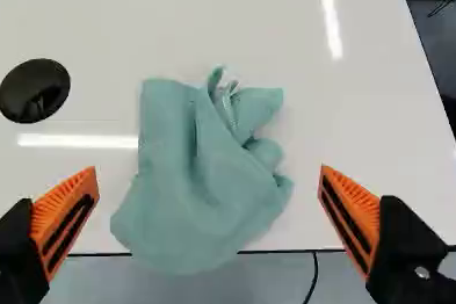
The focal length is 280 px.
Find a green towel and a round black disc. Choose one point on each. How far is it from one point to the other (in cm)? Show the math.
Green towel: at (205, 176), depth ≈ 26.1 cm
Round black disc: at (33, 91), depth ≈ 34.0 cm
Offset in the image plane ≈ 23.1 cm
Depth offset = 34.0 - 26.1 = 7.9 cm
Straight-line distance = sqrt(offset in the image plane^2 + depth offset^2) = sqrt(23.1^2 + 7.9^2) = 24.4 cm
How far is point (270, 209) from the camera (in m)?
0.26
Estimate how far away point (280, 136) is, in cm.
31.4
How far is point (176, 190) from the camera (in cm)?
25.4
